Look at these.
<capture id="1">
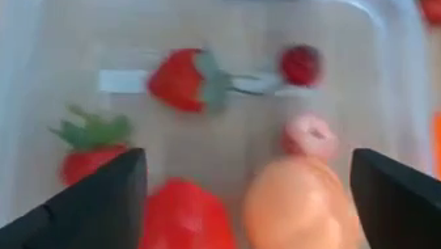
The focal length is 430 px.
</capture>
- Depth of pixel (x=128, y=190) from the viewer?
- Estimated at 3.4 inches.
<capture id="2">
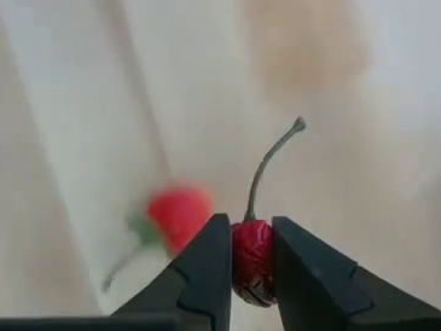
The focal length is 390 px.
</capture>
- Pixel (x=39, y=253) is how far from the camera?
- 6.1 inches.
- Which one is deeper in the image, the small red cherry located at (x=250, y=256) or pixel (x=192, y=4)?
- Farther: pixel (x=192, y=4)
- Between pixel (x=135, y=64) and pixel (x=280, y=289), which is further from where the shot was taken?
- My answer is pixel (x=135, y=64).
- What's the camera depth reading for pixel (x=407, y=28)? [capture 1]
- Depth: 6.9 inches.
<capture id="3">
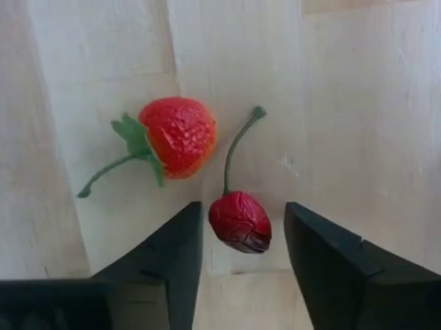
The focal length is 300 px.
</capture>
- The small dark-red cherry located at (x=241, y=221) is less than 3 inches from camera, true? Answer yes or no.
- no
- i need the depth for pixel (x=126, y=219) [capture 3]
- Somewhere near 4.4 inches.
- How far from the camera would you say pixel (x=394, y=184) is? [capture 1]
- Around 3.5 inches.
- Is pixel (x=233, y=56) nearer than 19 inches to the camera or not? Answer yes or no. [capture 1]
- yes
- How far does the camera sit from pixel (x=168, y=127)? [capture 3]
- About 3.5 inches.
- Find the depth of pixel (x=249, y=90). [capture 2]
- That's 5.8 inches.
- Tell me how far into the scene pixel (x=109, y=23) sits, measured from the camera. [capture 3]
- Maybe 3.8 inches.
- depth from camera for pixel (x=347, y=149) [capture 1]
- About 9.3 inches from the camera.
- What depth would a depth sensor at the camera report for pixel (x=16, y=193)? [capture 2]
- Looks like 6.1 inches.
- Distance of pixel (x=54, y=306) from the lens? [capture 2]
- Roughly 6.2 inches.
